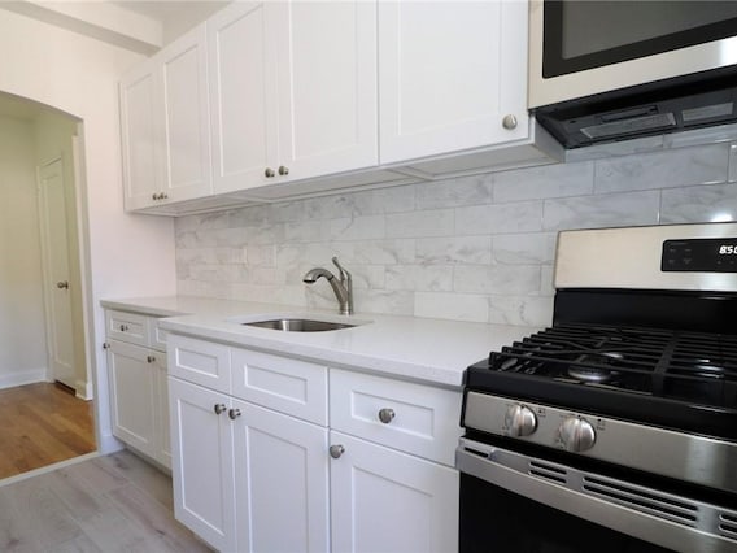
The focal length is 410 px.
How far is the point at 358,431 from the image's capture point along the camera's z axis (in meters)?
1.05

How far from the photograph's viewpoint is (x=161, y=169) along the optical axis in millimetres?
2265

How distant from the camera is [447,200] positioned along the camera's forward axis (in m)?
1.53

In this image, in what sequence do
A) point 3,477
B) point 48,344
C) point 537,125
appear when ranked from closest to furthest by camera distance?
point 537,125 → point 3,477 → point 48,344

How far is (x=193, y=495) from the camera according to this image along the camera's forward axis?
1591 millimetres

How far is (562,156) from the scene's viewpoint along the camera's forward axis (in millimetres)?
1252

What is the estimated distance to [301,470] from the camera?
3.91 ft

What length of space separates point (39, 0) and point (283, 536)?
8.82 ft

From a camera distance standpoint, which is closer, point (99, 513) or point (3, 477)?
point (99, 513)

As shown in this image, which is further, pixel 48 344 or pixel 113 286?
pixel 48 344

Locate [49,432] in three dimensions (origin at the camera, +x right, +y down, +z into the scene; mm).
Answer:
(-2177, 1069, 2853)

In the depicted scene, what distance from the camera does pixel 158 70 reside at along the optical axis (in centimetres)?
220

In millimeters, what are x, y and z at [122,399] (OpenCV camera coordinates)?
(-1420, 708, 2407)

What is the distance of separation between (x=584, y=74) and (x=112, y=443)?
2.98 m

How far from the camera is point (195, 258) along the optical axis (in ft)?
8.94

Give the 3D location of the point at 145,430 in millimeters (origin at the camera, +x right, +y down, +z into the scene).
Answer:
(-1191, 824, 2231)

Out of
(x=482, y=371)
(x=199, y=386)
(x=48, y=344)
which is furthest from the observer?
(x=48, y=344)

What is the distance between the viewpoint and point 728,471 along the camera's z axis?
0.54 metres

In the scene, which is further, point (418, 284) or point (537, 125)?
point (418, 284)

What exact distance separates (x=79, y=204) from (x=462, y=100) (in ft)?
7.90

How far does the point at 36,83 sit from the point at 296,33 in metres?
1.72

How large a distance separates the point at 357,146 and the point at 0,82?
2076 mm

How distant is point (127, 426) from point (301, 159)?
6.24 feet
